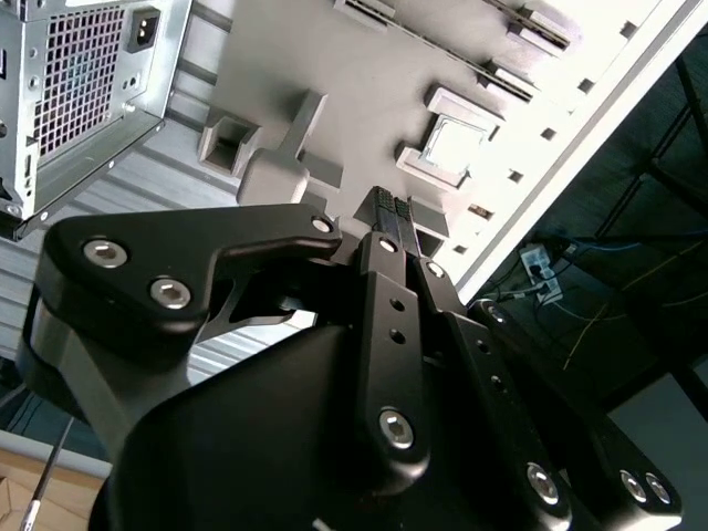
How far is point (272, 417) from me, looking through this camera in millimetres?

Around 66 mm.

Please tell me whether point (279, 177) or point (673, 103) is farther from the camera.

point (673, 103)

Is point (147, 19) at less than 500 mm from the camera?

Yes.

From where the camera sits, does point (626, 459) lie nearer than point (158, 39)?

Yes.

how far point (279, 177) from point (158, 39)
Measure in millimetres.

About 171 mm, straight-line.

